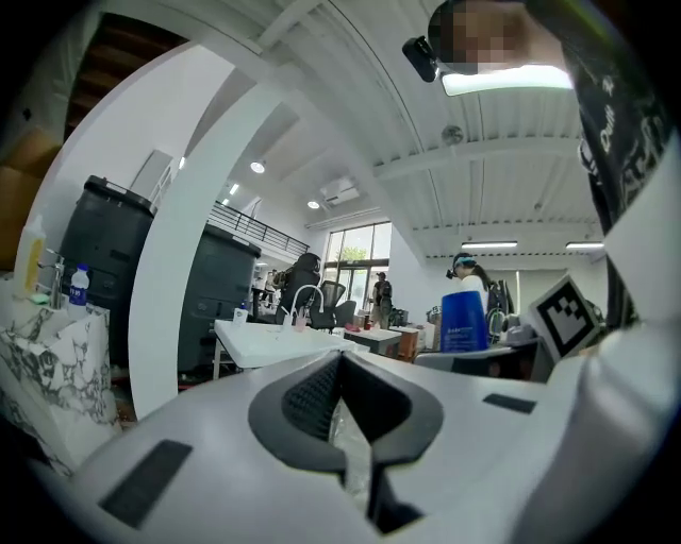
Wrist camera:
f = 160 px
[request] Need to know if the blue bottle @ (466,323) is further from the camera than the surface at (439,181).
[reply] no
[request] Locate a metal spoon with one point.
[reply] I can't answer that: there isn't a metal spoon in the photo.
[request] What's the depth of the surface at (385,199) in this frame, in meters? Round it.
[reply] Maybe 2.3 m.
